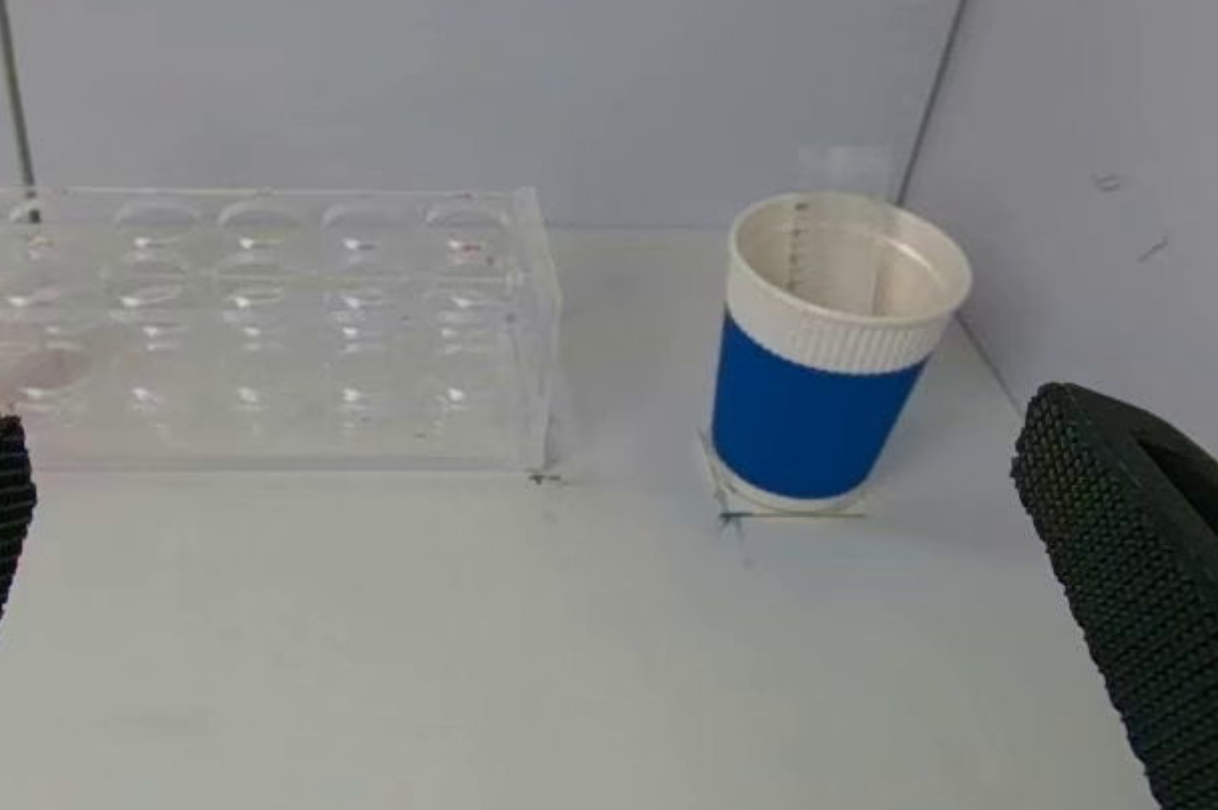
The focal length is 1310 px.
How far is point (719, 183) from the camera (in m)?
0.60
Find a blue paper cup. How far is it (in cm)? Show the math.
Location: (845, 271)
Endpoints: (822, 509), (858, 195)
Apparent size = sqrt((858 - 822)^2 + (509 - 195)^2) = 316 px
Actual size ≈ 10.8 cm
Depth = focal length * actual size / apparent size = 1310 * 10.8 / 316 = 44.8 cm
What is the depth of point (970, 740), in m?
0.39
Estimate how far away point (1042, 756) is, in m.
0.38
